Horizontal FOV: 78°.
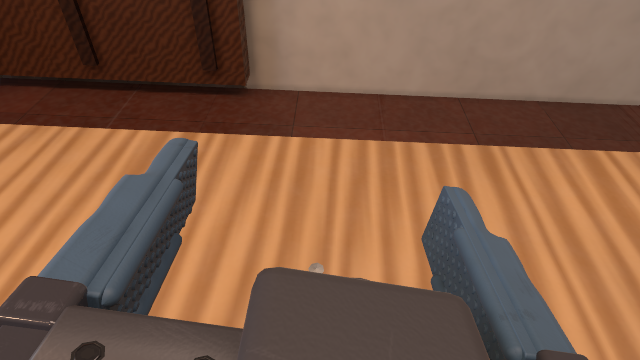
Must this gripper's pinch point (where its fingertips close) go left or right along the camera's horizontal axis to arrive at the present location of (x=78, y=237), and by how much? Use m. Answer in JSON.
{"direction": "left", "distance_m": 0.056}

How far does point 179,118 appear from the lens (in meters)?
2.222

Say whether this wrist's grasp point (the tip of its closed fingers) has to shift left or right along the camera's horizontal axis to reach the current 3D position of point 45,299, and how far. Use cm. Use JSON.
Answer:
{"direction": "left", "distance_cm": 5.3}

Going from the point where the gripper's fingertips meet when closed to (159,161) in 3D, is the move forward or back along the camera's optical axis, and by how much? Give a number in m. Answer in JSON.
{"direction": "back", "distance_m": 0.029}

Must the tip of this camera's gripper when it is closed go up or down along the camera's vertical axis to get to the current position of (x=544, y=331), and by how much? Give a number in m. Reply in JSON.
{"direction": "down", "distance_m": 0.032}

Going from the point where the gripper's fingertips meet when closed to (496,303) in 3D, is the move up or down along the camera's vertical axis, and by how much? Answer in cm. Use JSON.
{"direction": "down", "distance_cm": 2.7}

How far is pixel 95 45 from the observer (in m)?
2.194

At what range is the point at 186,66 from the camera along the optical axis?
2.256m

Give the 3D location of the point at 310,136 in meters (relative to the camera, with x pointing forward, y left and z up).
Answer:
(2.125, 0.051, 0.234)

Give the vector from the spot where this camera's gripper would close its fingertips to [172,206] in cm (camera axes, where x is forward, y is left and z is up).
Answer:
(-4.2, 4.2, -0.3)

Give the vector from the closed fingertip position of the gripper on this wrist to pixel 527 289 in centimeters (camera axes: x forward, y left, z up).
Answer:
(-4.8, -5.9, -2.5)

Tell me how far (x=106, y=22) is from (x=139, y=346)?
248.0 centimetres

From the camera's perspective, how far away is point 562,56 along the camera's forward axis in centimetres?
228.8

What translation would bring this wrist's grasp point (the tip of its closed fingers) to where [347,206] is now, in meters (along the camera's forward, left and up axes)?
(0.503, -0.047, -0.039)

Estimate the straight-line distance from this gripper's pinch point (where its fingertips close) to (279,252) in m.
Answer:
0.443

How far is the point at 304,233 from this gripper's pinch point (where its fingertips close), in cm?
46.3

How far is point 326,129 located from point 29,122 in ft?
5.302

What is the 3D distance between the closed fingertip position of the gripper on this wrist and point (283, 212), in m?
0.495

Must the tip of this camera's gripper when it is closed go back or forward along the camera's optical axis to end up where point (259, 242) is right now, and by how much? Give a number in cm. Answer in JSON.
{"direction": "forward", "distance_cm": 44.0}

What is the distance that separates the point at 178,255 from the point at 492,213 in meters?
0.503
